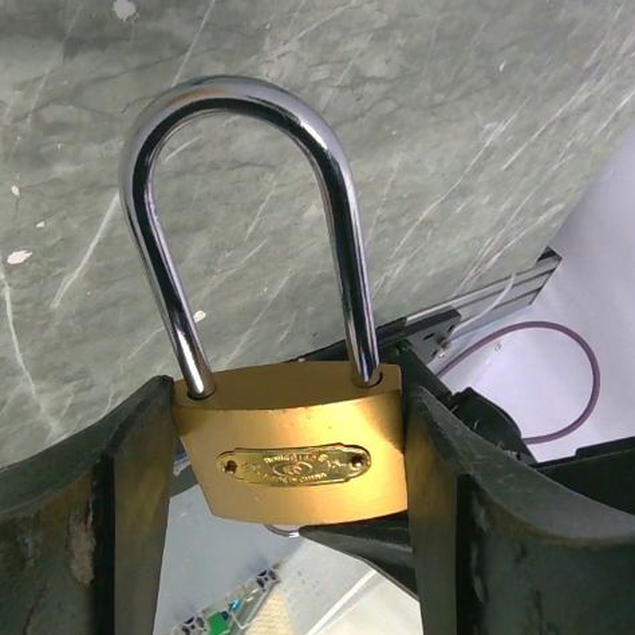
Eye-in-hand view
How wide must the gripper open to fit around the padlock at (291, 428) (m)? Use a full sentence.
The width of the padlock at (291, 428) is 0.046 metres.

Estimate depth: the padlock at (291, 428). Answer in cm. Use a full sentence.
Along the camera's viewing axis, the padlock at (291, 428) is 13.4 centimetres out.

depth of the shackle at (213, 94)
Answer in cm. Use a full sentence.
From the viewpoint of this photo, the shackle at (213, 94) is 10.0 centimetres away.

